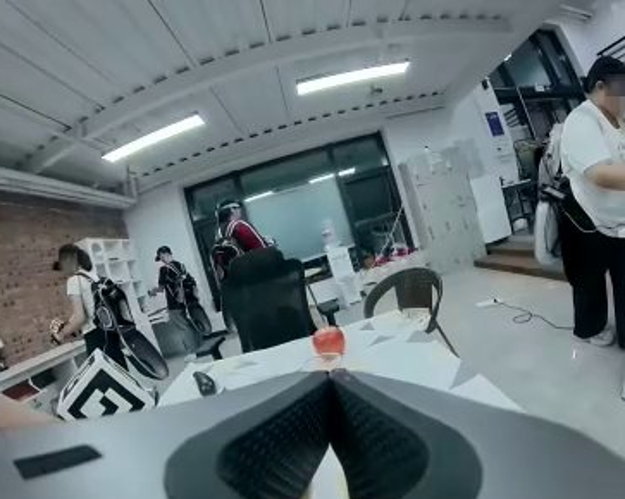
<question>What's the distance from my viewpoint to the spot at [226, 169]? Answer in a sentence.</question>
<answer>In camera coordinates, the spot at [226, 169] has a depth of 389 centimeters.</answer>
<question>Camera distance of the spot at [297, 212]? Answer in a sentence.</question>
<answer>The spot at [297, 212] sits 401 centimeters from the camera.</answer>
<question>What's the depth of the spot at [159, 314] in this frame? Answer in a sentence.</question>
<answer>The spot at [159, 314] appears at a camera distance of 346 centimeters.</answer>
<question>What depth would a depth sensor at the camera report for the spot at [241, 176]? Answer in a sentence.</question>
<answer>The estimated depth of the spot at [241, 176] from the camera is 399 centimeters.</answer>
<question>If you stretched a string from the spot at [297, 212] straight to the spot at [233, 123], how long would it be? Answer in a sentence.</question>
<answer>The distance separating the spot at [297, 212] and the spot at [233, 123] is roughly 159 centimeters.</answer>
